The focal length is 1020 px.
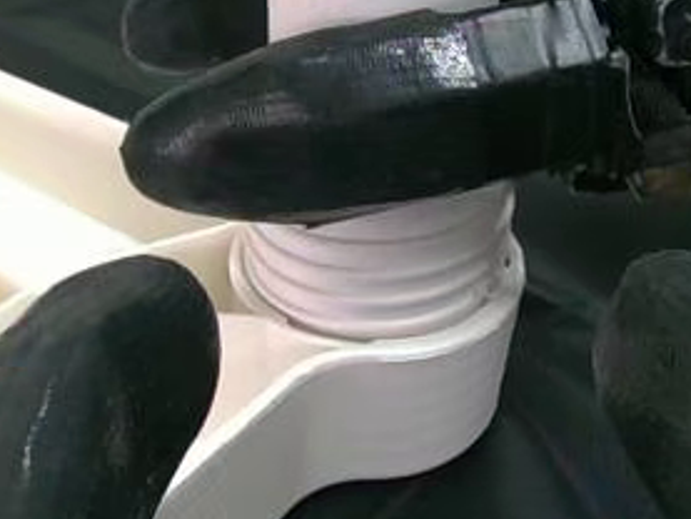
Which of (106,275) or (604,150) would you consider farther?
(604,150)

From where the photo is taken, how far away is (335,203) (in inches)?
4.96

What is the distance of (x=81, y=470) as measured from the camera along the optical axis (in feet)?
0.220

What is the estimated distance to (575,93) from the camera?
12.7 cm

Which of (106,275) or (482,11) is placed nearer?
(106,275)

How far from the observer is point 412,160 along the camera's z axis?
0.123 m

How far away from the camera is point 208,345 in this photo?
0.324ft

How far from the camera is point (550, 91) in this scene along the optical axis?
12.5 cm

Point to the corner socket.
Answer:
(385,395)

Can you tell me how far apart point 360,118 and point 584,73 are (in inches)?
1.17

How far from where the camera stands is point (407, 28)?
12.4 cm

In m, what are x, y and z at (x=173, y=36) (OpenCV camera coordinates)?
(-0.030, -0.039, 0.175)

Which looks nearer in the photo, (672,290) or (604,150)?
(672,290)

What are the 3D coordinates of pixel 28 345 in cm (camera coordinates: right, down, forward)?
(-2.4, 0.6, 7.5)

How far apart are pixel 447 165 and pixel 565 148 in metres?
0.017

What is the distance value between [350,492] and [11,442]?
12.1 centimetres

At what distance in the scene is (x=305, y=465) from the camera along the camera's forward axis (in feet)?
0.568

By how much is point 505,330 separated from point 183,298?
0.095 meters
